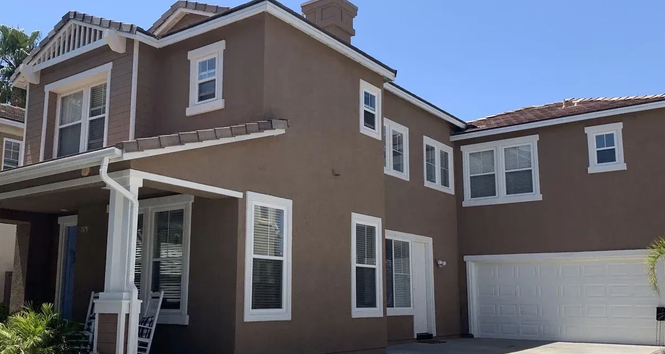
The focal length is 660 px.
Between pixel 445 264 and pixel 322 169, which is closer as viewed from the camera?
pixel 322 169

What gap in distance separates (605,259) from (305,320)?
800 centimetres

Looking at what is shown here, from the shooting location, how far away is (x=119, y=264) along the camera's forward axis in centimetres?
804

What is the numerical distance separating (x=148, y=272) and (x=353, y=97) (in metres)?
5.06

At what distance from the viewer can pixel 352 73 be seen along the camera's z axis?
12878 millimetres

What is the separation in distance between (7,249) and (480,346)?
42.9 ft

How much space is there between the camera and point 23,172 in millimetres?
8989

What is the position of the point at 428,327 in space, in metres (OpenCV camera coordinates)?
(2.24, 3.53, 15.48)

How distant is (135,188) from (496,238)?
10732mm

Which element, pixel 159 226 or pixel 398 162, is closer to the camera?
pixel 159 226

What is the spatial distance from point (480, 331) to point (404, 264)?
10.7ft

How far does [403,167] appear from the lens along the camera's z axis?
15.3 meters

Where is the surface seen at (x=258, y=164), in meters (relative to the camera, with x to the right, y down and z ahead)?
(-1.13, -0.20, 10.12)

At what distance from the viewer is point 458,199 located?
17288 millimetres

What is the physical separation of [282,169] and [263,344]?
2.77 metres

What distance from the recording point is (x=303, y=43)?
11615mm

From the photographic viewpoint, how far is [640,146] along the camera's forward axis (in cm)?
1504

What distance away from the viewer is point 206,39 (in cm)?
1145

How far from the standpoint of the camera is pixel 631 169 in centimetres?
1511

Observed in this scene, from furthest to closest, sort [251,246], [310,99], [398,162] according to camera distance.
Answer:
[398,162]
[310,99]
[251,246]

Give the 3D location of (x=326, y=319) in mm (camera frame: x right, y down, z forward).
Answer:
(-107, 2389, 11092)

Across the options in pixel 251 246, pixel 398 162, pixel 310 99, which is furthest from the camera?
pixel 398 162

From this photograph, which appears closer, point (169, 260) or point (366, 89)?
point (169, 260)
